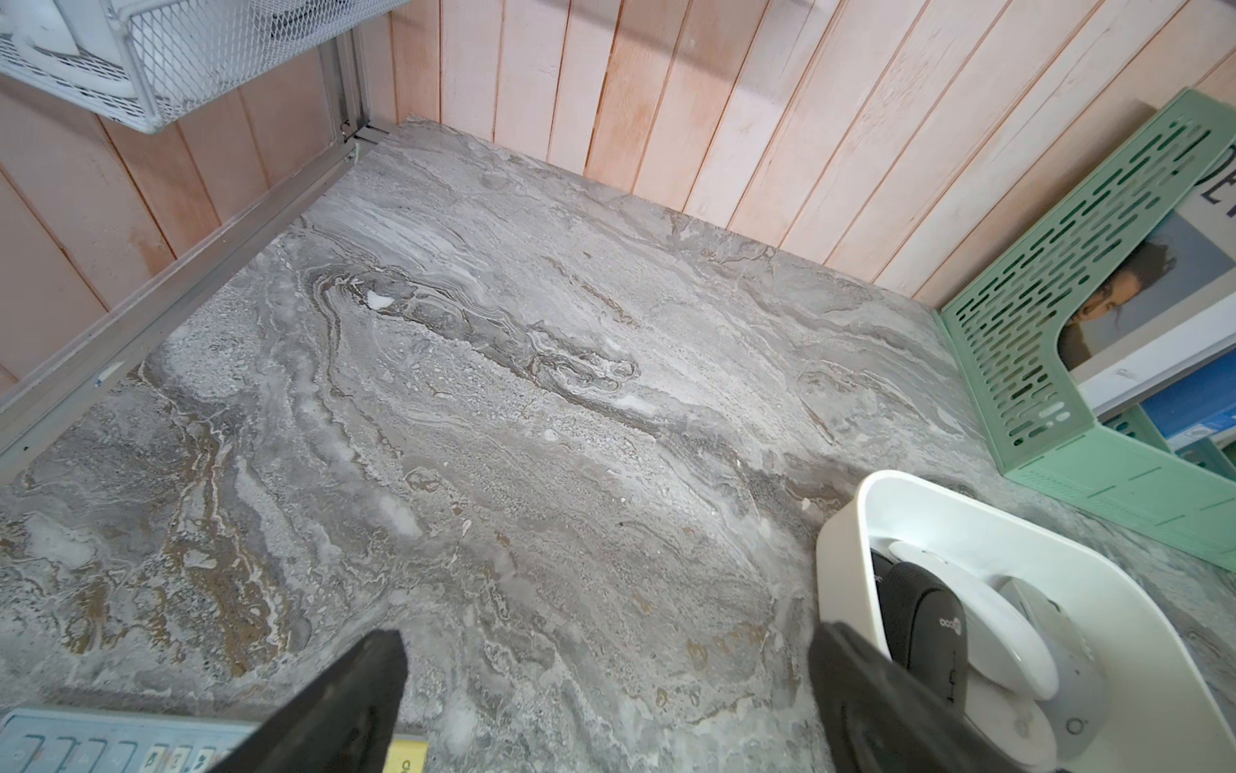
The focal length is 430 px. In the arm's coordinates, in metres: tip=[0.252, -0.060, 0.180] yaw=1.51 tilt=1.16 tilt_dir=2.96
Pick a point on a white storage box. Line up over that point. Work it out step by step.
White storage box: at (1117, 607)
Where the gripper would land: (520, 713)
Error right in the image ~ 0.421 m
Error up in the image ~ 0.063 m
Image right, in the arm's axes = (cos(yaw), sin(yaw)) = (cos(1.51), sin(1.51)) = (0.061, 0.998)
Image up, in the arm's axes = (-sin(yaw), cos(yaw)) = (-0.998, 0.061)
Move = error right * image right + error up * image up = 0.421 * (0.061, 0.998) + 0.063 * (-0.998, 0.061) = (-0.037, 0.424) m
Goal = tip + move = (0.252, -0.060) + (-0.037, 0.424) = (0.215, 0.364) m
Distance to move = sqrt((-0.037)**2 + 0.424**2) = 0.426 m
Already lined up (within 0.02 m)? 0.426 >= 0.02, so no
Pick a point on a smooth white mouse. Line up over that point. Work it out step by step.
Smooth white mouse: at (1011, 656)
Where the gripper would land: (520, 713)
Error right in the image ~ 0.285 m
Error up in the image ~ 0.026 m
Image right, in the arm's axes = (cos(yaw), sin(yaw)) = (cos(1.51), sin(1.51)) = (0.061, 0.998)
Image up, in the arm's axes = (-sin(yaw), cos(yaw)) = (-0.998, 0.061)
Move = error right * image right + error up * image up = 0.285 * (0.061, 0.998) + 0.026 * (-0.998, 0.061) = (-0.009, 0.286) m
Goal = tip + move = (0.252, -0.060) + (-0.009, 0.286) = (0.243, 0.226) m
Distance to move = sqrt((-0.009)**2 + 0.286**2) = 0.286 m
Already lined up (within 0.02 m)? 0.286 >= 0.02, so no
